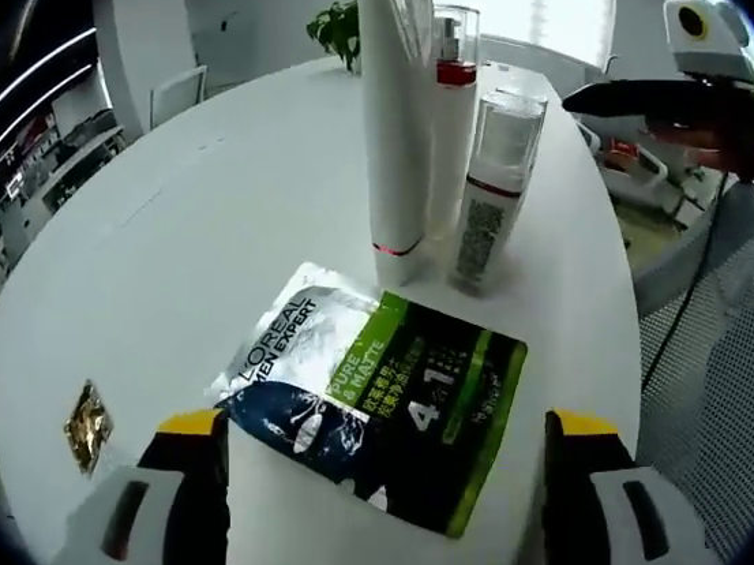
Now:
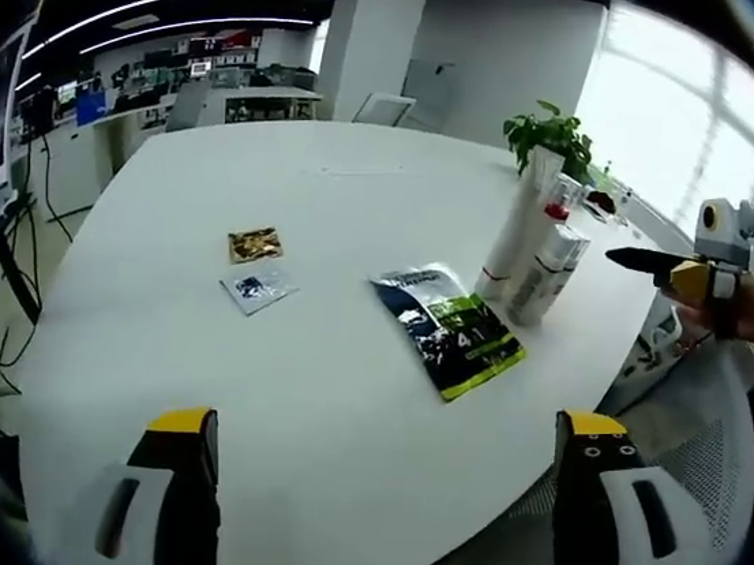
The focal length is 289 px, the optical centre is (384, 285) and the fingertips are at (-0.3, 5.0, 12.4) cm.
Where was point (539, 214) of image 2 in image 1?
[433, 89]
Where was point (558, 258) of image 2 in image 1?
[518, 163]
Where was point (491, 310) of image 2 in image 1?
[429, 308]
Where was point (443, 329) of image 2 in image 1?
[377, 419]
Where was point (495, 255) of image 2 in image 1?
[384, 209]
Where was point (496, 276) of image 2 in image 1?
[405, 247]
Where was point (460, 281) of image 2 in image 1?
[351, 285]
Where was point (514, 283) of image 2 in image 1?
[442, 236]
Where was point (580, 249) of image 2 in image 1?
[540, 123]
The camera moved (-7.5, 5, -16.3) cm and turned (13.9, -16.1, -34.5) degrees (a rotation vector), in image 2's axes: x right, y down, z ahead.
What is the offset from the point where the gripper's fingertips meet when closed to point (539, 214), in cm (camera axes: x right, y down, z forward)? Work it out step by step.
In image 1: (433, 89)
Lens distortion: too large to triangulate
Depth ≈ 27.6 cm
Right of the camera ≈ 16.9 cm
Down from the camera ≈ -7.7 cm
Offset = (right, down, depth) − fingertips = (16.9, -7.7, 27.6) − (-0.3, 5.0, 12.4) = (17.2, -12.7, 15.2) cm
Is that point where the fingertips would close? no
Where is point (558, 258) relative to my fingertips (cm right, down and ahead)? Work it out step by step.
In image 1: (518, 163)
Lens distortion: too large to triangulate
Depth ≈ 25.5 cm
Right of the camera ≈ 17.7 cm
Down from the camera ≈ -2.8 cm
Offset = (right, down, depth) − fingertips = (17.7, -2.8, 25.5) − (-0.3, 5.0, 12.4) = (18.0, -7.8, 13.1) cm
Is that point where the fingertips would close? no
